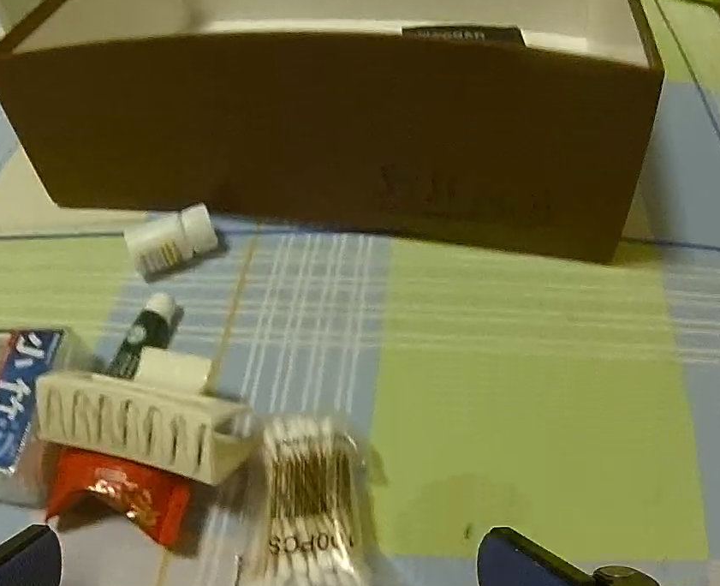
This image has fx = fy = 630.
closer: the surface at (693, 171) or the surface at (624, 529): The surface at (624, 529)
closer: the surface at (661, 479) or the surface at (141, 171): The surface at (661, 479)
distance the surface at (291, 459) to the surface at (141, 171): 19.9 centimeters
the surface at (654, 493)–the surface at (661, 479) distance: 0.8 centimeters
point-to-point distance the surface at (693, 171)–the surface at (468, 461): 25.0 centimeters
